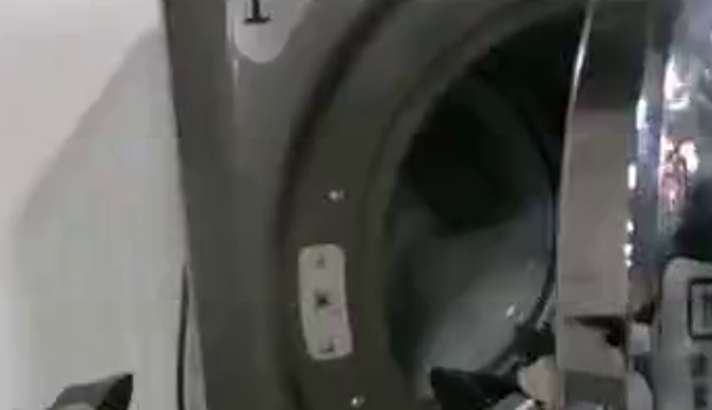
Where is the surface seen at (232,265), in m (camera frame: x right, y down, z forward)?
(-0.095, 0.046, 0.515)

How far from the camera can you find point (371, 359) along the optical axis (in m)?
0.54

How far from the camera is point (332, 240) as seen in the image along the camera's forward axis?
53.3 centimetres

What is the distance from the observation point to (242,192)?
50.8 centimetres

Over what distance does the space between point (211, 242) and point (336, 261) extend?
0.10 m

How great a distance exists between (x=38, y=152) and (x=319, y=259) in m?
0.97

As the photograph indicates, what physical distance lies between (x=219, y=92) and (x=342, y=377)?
9.34 inches

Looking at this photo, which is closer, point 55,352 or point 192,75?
point 192,75

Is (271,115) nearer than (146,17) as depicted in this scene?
Yes

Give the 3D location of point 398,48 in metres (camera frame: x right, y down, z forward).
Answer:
(0.030, -0.118, 0.531)

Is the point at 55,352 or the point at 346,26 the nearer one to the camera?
the point at 346,26

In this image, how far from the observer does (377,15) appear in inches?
20.44

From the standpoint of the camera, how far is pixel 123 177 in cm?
134.6

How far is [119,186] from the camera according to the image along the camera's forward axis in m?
1.34

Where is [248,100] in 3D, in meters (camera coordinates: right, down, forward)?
(-0.080, -0.076, 0.501)

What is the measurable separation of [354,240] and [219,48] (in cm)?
17.8

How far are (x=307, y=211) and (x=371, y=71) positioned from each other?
0.379 feet

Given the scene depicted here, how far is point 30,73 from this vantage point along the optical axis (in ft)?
4.17

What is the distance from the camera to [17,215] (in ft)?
4.17

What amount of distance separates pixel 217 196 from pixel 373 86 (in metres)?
0.14

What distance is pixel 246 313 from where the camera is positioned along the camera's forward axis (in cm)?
51.7
